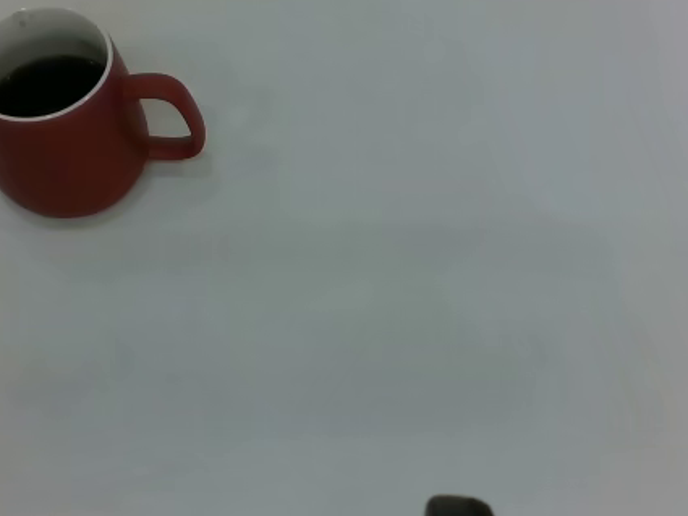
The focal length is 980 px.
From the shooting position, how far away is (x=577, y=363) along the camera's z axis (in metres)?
0.531

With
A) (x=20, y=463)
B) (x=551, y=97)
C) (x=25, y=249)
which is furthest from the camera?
(x=551, y=97)

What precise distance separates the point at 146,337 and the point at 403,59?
0.820 ft

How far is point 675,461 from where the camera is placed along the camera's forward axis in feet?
1.655

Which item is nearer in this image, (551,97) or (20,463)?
(20,463)

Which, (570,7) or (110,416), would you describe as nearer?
(110,416)

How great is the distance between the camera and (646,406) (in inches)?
20.44

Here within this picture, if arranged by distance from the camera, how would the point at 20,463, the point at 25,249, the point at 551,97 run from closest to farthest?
the point at 20,463 → the point at 25,249 → the point at 551,97

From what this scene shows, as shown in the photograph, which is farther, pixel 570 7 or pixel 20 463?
pixel 570 7

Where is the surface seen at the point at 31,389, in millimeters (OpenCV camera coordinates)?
(-163, 69, 505)

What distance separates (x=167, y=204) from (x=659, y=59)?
32.4 centimetres

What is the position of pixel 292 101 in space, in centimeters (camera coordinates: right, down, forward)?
(-3.2, -9.8, 61.6)

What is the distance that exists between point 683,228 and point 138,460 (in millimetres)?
331

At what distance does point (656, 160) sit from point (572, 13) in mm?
124

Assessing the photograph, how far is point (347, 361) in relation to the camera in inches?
20.59

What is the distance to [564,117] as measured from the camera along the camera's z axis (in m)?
0.619

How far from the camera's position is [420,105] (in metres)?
0.618

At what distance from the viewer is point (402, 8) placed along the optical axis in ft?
2.170

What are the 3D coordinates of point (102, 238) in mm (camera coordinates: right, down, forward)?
(-138, -11, 556)

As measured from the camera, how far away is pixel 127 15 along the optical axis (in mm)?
647

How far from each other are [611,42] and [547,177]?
4.64 inches

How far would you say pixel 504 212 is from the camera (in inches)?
22.82

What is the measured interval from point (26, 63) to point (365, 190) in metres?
0.206
